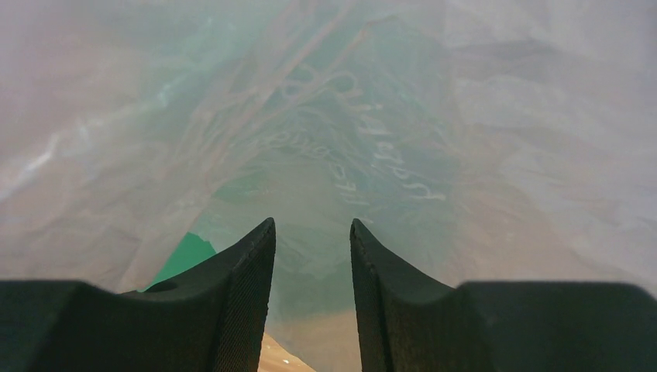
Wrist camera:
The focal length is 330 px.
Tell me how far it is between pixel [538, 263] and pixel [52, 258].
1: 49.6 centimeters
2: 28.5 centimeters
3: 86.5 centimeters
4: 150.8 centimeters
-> 2
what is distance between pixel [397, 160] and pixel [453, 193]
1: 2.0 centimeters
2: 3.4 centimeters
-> 2
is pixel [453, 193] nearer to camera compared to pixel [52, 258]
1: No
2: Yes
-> 2
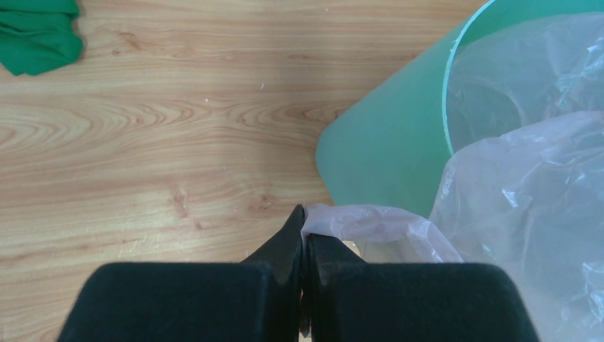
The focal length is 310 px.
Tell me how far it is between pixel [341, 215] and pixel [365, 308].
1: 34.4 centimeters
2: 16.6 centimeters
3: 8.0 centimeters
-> 3
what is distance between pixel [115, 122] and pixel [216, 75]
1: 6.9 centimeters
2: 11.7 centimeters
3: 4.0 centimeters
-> 2
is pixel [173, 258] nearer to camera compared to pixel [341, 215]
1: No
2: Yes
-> 1
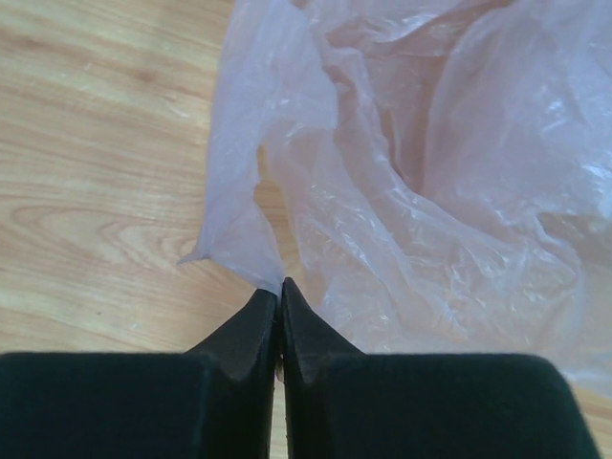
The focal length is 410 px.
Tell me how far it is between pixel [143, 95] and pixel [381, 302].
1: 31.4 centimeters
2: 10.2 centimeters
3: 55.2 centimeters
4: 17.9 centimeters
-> 4
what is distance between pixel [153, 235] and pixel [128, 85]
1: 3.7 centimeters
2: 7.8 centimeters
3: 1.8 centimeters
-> 2
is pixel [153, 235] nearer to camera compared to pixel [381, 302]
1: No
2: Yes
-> 2
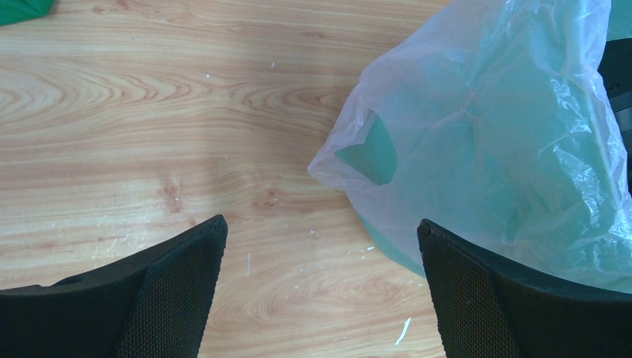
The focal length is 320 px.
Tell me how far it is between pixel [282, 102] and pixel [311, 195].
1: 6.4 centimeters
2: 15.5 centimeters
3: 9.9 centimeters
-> 3
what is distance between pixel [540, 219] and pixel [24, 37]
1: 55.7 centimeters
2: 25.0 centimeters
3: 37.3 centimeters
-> 3
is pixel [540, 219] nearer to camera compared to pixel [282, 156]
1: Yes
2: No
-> 1
